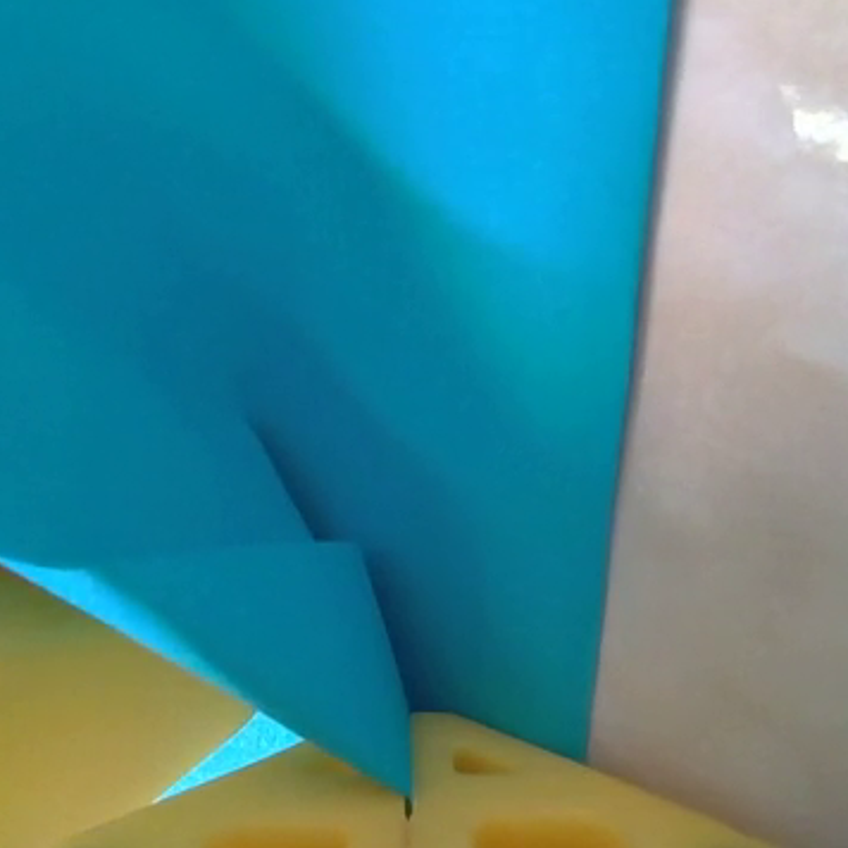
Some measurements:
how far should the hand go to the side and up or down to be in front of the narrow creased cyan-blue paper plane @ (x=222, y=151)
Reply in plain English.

The in-plane displacement between the gripper axis and the narrow creased cyan-blue paper plane @ (x=222, y=151) amounts to 0.018 m left and 0.056 m up.

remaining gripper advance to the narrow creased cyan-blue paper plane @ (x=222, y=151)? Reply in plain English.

Counting only the direction the gripper points, the narrow creased cyan-blue paper plane @ (x=222, y=151) is ahead of the jaw tips by 0.019 m.

